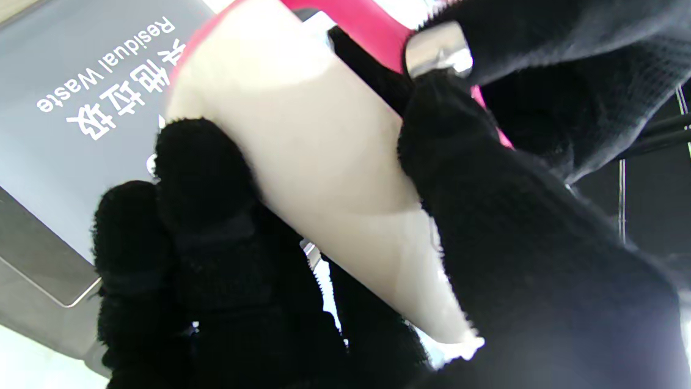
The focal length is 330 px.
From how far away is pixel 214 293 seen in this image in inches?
2.81

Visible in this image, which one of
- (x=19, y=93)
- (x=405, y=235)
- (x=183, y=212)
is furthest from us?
(x=19, y=93)

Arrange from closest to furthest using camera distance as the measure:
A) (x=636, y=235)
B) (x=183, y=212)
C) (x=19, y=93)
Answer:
1. (x=183, y=212)
2. (x=19, y=93)
3. (x=636, y=235)

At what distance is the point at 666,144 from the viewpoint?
9.141 feet

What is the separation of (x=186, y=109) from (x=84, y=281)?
0.418m

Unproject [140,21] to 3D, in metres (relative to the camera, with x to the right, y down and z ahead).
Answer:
(-0.145, -0.122, 0.239)

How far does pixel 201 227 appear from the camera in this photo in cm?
6.9

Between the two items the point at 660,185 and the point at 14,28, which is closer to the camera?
the point at 14,28

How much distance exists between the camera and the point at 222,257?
0.072 m

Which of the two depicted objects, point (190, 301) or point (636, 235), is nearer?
point (190, 301)

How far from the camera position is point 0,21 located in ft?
0.668

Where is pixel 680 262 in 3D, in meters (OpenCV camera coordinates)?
(2.373, 0.481, 2.298)

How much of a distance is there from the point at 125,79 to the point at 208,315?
225mm

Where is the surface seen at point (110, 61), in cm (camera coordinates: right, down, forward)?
(-15.9, -9.0, 22.8)

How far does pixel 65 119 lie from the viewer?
0.213 m

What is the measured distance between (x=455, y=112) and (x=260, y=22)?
0.161 ft

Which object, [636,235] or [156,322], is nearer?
[156,322]

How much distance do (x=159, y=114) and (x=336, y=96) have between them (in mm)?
206

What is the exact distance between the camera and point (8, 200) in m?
0.365

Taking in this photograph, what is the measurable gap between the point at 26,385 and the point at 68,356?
1.64 inches

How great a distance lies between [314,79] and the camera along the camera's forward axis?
0.079 m

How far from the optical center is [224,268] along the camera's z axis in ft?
0.236

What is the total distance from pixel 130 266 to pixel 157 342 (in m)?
0.023
